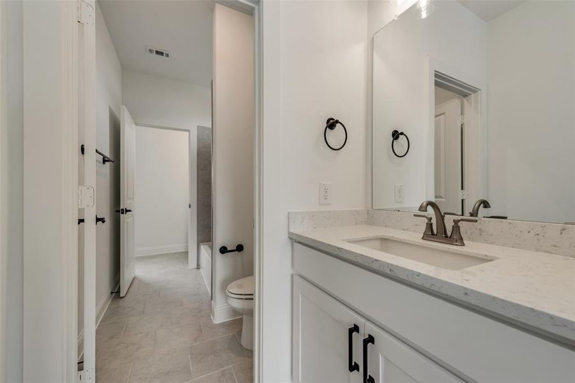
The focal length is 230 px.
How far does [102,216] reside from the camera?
6.91ft

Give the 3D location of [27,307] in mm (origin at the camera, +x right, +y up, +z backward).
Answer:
(-965, -431, -846)

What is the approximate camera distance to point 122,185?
7.93 feet

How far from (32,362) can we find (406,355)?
1313 mm

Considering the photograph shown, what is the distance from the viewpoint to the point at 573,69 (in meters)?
0.75

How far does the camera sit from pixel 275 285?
3.72 ft

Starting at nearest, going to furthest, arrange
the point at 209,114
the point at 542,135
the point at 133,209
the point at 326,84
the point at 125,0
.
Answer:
the point at 542,135, the point at 326,84, the point at 125,0, the point at 133,209, the point at 209,114

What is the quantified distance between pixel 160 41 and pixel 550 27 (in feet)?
10.3

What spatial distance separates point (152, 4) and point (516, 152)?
9.42 ft

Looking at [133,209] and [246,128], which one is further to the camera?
[133,209]

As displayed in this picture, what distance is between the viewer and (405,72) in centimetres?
131

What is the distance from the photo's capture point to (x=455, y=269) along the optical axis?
88cm

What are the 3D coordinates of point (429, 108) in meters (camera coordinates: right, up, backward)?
(0.75, 0.44, -1.20)

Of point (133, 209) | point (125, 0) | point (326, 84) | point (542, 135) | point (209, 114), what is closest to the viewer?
point (542, 135)

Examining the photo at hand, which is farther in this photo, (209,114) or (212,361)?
(209,114)

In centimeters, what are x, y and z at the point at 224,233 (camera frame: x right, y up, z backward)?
(-55, -37, -200)

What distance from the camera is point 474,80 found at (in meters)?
1.00

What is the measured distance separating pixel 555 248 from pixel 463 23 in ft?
3.35

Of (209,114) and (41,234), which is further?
(209,114)

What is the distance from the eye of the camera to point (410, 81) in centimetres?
129

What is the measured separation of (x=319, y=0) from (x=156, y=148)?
13.1 ft

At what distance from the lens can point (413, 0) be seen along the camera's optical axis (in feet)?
4.06

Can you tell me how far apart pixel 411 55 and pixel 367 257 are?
1.20 meters
